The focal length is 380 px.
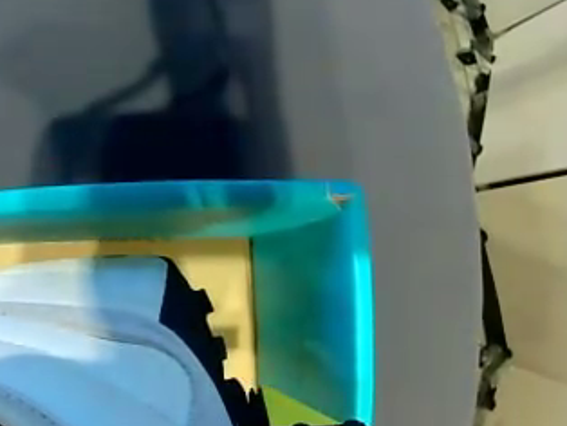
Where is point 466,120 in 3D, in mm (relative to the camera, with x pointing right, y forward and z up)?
(757, 1407, 385)

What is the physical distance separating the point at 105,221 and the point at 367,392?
0.401 ft

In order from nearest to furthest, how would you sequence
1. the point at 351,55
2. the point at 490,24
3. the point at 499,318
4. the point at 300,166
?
the point at 300,166 < the point at 351,55 < the point at 499,318 < the point at 490,24

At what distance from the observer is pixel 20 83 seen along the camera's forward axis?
22.1 centimetres

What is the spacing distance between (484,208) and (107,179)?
49.32 inches

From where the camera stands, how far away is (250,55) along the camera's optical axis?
0.937 ft

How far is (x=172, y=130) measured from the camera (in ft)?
0.846

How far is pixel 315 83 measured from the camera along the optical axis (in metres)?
0.302

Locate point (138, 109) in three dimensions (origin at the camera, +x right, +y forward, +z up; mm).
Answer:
(-101, 251, 76)

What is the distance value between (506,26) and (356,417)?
180.6cm

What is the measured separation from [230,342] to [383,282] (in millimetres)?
134

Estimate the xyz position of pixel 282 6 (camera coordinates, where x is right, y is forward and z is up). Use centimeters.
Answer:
(0.5, 30.3, 18.2)

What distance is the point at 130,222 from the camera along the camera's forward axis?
0.489 feet

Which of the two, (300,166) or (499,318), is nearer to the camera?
(300,166)

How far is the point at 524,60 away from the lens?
3.868 feet

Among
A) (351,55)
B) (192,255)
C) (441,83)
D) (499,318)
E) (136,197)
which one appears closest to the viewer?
(136,197)

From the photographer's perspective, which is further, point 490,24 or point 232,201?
point 490,24

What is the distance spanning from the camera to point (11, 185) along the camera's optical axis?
8.41 inches

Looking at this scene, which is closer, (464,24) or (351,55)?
(351,55)

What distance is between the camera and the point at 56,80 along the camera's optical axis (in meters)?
0.232

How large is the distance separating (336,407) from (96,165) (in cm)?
21.0

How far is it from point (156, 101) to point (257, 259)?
13.3 centimetres

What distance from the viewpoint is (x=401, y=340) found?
30.5 cm
